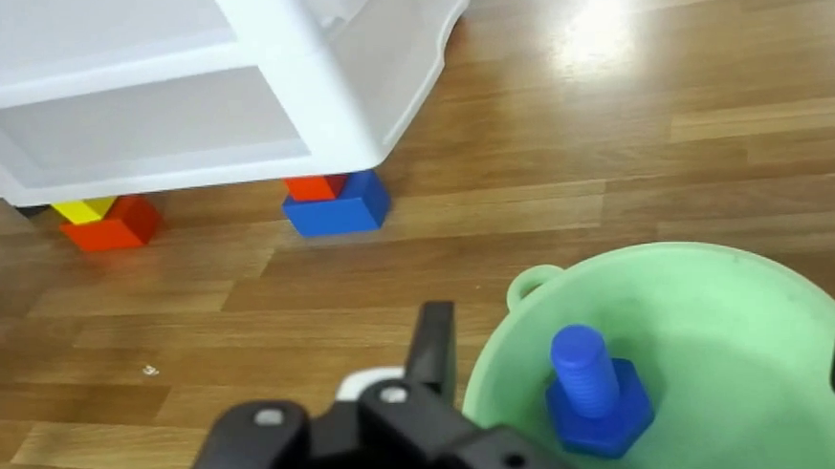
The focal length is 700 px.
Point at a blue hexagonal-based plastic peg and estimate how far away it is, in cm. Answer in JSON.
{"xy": [597, 398], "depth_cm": 29.6}
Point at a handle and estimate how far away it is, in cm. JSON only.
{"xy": [541, 272], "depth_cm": 34.5}
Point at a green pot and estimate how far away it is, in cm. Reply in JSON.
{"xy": [720, 322], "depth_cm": 32.5}
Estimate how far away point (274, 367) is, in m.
0.41
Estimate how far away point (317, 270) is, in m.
0.46
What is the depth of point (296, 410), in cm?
11.0
